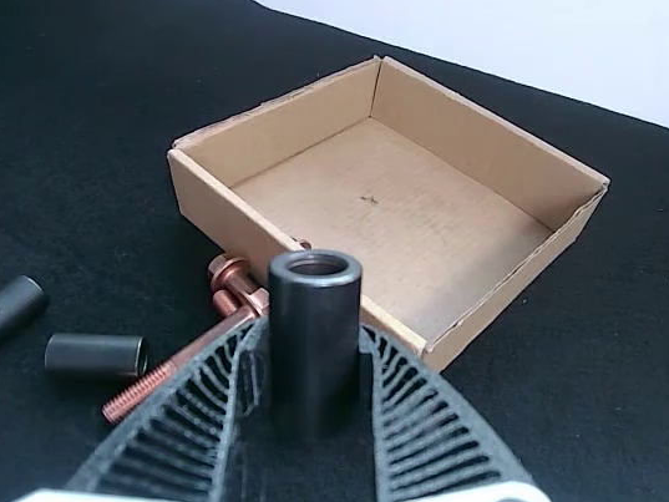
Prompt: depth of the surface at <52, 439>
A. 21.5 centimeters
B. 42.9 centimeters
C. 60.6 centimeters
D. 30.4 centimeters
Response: A

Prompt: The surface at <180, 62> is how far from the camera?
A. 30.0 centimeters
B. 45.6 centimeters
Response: B

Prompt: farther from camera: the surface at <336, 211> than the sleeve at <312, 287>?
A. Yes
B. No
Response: A

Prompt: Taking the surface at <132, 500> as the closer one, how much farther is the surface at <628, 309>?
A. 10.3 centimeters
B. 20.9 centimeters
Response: B

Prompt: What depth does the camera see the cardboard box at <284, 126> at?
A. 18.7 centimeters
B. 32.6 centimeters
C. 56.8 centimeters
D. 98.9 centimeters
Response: B

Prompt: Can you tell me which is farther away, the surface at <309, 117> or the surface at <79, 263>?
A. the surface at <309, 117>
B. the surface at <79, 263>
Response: A

